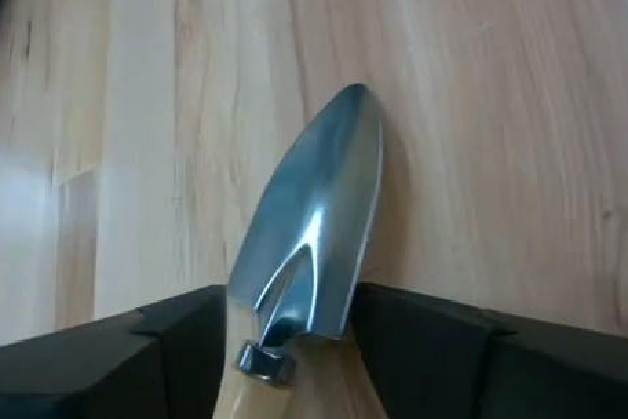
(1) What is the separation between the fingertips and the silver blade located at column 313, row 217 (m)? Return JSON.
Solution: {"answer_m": 0.023}
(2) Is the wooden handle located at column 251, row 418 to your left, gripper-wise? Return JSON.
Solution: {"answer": true}
